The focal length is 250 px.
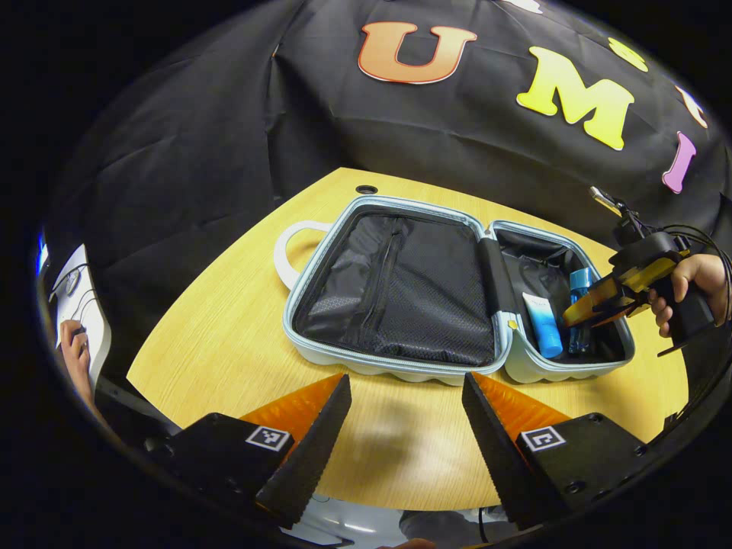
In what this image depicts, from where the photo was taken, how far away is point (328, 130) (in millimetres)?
611

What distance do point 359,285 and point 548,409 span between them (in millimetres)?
231

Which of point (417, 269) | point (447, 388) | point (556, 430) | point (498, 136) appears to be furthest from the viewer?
point (498, 136)

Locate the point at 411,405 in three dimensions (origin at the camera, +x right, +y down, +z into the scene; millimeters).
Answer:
(39, 148, 208)

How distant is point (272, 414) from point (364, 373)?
5.79 inches

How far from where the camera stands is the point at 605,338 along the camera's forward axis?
0.22 m

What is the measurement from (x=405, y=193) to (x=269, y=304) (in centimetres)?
46.0

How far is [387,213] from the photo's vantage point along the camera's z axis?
40.1 centimetres

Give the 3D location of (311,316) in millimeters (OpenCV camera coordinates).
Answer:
(-56, 47, 240)

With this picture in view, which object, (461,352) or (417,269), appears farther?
(417,269)

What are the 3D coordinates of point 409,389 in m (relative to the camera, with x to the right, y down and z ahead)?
(0.039, 0.134, 0.223)

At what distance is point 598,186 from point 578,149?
0.15m

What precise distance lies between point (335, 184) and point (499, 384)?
0.61m

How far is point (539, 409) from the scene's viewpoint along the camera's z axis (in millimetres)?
75

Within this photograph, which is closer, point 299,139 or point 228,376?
point 228,376

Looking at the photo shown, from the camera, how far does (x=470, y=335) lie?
0.22m

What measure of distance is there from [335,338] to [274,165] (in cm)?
75.2

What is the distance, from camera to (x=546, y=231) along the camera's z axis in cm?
37.2

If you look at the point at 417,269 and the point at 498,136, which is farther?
the point at 498,136

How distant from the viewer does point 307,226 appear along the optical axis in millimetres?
339

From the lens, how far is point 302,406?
103 millimetres

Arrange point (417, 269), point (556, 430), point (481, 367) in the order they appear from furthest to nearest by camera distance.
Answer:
point (417, 269)
point (481, 367)
point (556, 430)

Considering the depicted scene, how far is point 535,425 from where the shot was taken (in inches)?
2.54
